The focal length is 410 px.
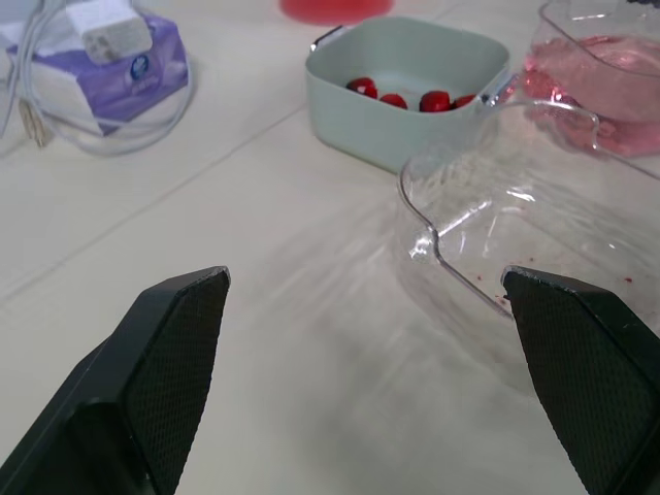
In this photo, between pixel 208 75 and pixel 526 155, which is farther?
pixel 208 75

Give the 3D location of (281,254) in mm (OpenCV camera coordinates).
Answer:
(-33, 4, 273)

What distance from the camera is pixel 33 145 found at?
354 mm

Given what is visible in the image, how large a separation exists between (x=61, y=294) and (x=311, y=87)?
0.231m

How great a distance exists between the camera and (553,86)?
1.119 ft

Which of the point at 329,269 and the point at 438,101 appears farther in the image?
the point at 438,101

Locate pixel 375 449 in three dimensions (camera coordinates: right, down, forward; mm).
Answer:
(22, 97, 194)

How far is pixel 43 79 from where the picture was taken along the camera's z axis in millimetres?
359

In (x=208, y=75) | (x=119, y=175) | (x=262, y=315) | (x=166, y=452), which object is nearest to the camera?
(x=166, y=452)

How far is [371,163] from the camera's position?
1.088 feet

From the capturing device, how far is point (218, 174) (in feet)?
1.076

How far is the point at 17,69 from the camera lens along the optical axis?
371 millimetres

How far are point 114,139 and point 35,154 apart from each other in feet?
0.215

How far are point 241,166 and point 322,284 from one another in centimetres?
13.7

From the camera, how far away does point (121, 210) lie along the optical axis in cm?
30.2

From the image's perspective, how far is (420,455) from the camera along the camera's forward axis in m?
0.192

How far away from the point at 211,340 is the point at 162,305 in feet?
0.060

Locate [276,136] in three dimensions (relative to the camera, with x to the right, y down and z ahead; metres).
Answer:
(-0.048, -0.099, 0.361)

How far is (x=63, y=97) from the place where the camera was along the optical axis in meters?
0.362

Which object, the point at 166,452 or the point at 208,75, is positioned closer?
the point at 166,452

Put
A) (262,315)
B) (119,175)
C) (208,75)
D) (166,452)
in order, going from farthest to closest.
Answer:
(208,75)
(119,175)
(262,315)
(166,452)

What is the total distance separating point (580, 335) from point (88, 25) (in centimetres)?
42.1

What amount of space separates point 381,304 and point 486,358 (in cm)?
6.6
